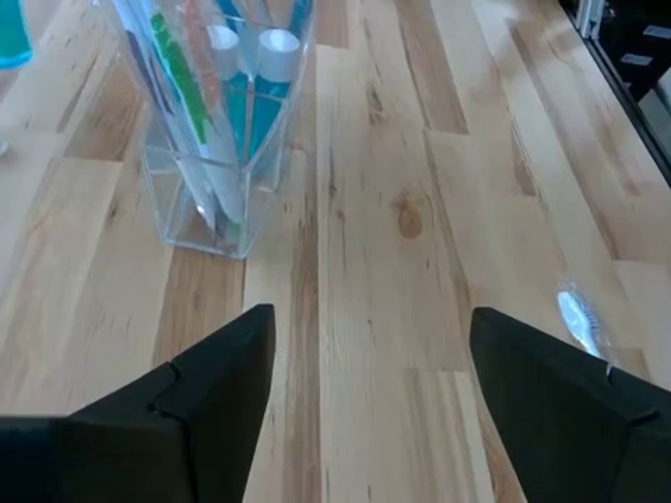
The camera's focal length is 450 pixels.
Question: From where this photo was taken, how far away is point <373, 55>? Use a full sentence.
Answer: From the lens, point <373, 55> is about 434 mm away.

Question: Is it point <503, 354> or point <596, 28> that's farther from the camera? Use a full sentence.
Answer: Of point <503, 354> and point <596, 28>, the more remote from the camera is point <596, 28>.

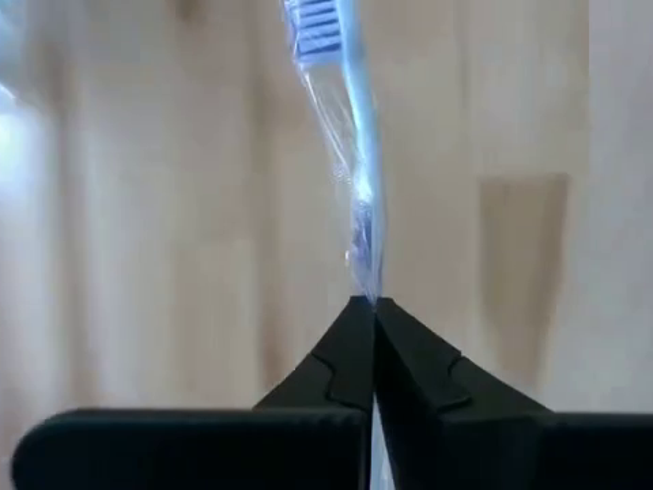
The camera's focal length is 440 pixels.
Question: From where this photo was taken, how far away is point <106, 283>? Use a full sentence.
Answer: From the lens, point <106, 283> is about 215 mm away.

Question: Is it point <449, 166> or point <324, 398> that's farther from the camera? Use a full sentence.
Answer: Of point <449, 166> and point <324, 398>, the more remote from the camera is point <449, 166>.

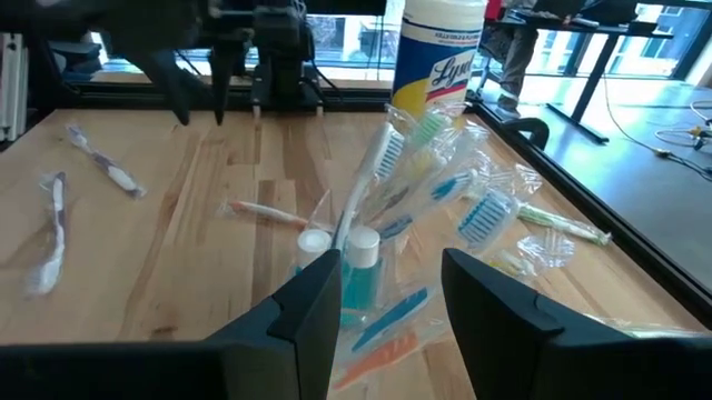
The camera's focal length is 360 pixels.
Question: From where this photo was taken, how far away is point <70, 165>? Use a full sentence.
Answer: From the lens, point <70, 165> is about 445 mm away.

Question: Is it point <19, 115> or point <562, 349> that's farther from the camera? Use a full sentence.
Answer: Of point <19, 115> and point <562, 349>, the more remote from the camera is point <19, 115>.

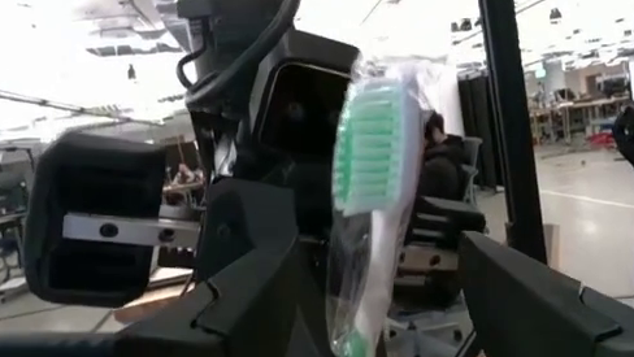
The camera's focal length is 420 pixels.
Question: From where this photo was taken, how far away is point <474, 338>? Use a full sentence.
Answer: From the lens, point <474, 338> is about 560 mm away.

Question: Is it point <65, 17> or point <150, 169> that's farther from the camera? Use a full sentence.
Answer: Of point <65, 17> and point <150, 169>, the more remote from the camera is point <65, 17>.

